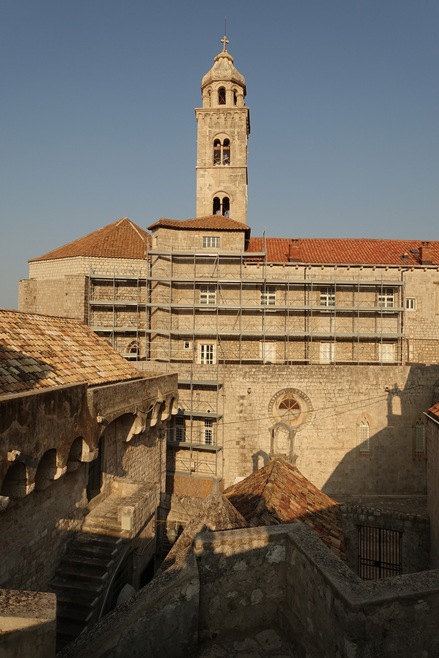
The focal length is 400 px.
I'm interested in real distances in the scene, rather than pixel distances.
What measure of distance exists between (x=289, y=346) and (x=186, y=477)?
9751 mm

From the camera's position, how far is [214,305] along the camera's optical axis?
21.6 metres

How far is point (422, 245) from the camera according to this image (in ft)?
80.6

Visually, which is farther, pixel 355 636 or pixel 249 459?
pixel 249 459

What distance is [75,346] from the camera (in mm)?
9992

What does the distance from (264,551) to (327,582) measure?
2.98ft

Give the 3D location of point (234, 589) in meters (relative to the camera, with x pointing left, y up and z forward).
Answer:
(-0.15, -2.56, 3.92)

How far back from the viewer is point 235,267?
2323 centimetres

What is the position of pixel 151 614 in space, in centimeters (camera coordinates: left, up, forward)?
(60, -252, 352)

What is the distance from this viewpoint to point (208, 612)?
3.84 metres

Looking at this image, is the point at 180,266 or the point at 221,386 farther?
the point at 180,266

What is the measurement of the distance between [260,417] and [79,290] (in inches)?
494

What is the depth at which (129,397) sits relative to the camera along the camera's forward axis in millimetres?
9422

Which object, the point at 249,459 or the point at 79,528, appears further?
the point at 249,459

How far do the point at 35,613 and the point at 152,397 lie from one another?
8295mm

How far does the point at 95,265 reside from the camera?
23531 mm

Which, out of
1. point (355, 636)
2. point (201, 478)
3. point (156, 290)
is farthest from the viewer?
point (156, 290)

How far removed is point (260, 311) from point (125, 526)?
54.2 feet

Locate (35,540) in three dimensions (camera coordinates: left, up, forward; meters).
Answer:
(3.03, -3.49, 6.58)

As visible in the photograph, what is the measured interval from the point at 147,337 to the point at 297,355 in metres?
8.83

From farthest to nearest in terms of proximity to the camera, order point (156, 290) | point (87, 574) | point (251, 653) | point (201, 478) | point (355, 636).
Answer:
point (156, 290) → point (201, 478) → point (87, 574) → point (251, 653) → point (355, 636)

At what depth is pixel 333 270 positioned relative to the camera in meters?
23.4

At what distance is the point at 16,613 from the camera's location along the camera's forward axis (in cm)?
261
